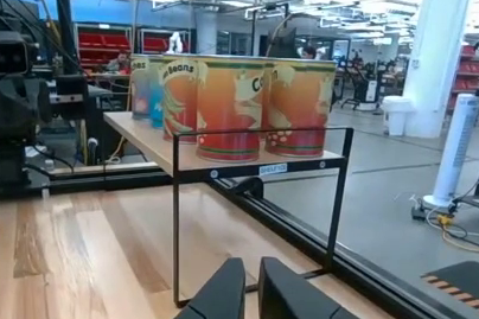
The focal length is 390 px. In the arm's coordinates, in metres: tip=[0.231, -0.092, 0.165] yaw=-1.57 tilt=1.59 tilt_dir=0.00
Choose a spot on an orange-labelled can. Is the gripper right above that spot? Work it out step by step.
Orange-labelled can: pixel (179, 67)
Spot straight below the gripper: below the image
Gap right in the image ≈ -0.053 m
Gap up in the image ≈ 0.364 m
Image right, in the arm's axes = (cos(yaw), sin(yaw)) = (cos(-1.57), sin(-1.57)) = (0.001, -1.000)
Image up, in the arm's axes = (-sin(yaw), cos(yaw)) = (1.000, 0.001)
Move = gap right × image right + gap up × image up = -0.053 × (0.001, -1.000) + 0.364 × (1.000, 0.001) = (0.364, 0.053) m
Goal = tip + move = (0.231, -0.092) + (0.364, 0.053) = (0.595, -0.039) m
Length of the move = √(0.364² + 0.053²) = 0.368 m
Lined up (within 0.02 m)? 0.368 ≥ 0.02, so no
